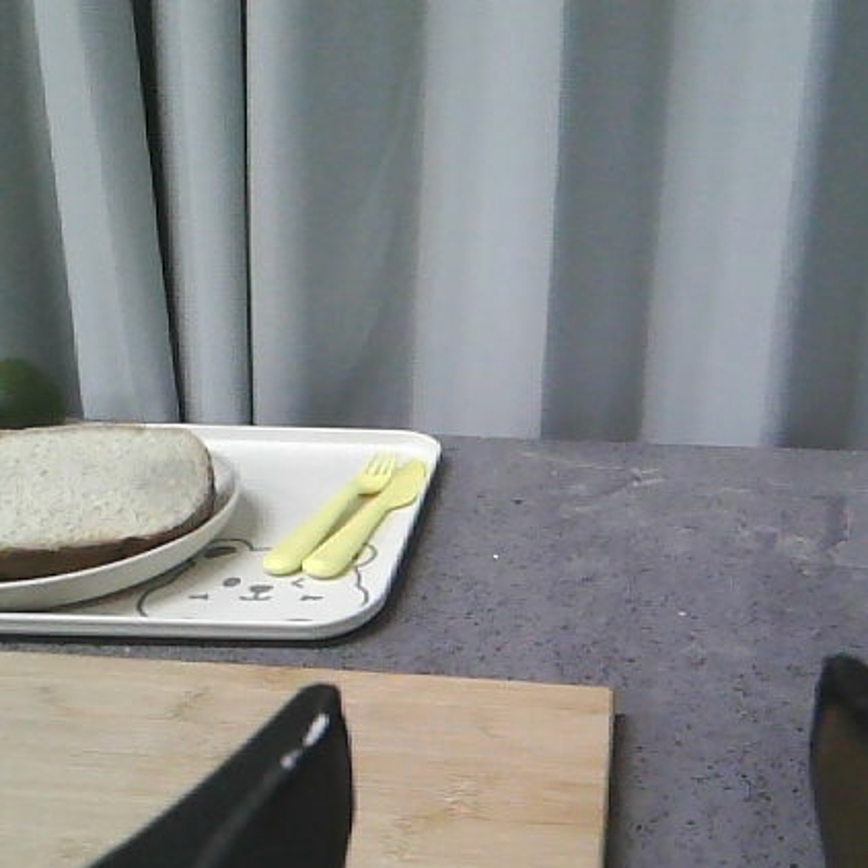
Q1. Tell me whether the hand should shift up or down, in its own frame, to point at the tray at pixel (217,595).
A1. It's down in the gripper's frame.

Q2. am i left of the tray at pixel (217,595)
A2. no

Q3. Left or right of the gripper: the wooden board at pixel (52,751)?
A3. The wooden board at pixel (52,751)? left.

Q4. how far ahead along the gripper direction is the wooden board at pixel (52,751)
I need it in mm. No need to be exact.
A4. 227mm.

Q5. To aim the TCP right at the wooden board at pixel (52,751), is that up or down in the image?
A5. That's a move down.

